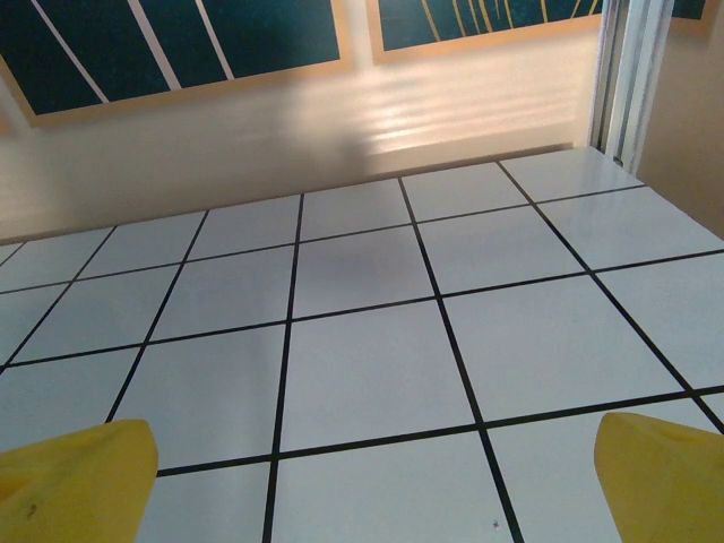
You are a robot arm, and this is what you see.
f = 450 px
Input: I'd like the distance from the camera to pixel (x=531, y=511). Answer in mm.
Output: The camera is 177 millimetres from pixel (x=531, y=511).
Input: Figure out whether pixel (x=386, y=283) or pixel (x=96, y=52) is nearer the camera.
Output: Pixel (x=386, y=283) is the nearer one.
Input: Tell me the distance between pixel (x=147, y=238) and pixel (x=210, y=441). Answer in mm.
Output: Looks like 270 millimetres.
Input: For this photo, is pixel (x=147, y=238) or pixel (x=210, y=441) closer to the camera?
Output: Pixel (x=210, y=441) is the nearer one.
Input: How far off is pixel (x=201, y=135) from whoever took this picture? Answer in mm.
Output: Its depth is about 459 millimetres.
Input: What distance separates pixel (x=96, y=52) from pixel (x=479, y=450)? Answer in mm.
Output: Somewhere around 468 millimetres.
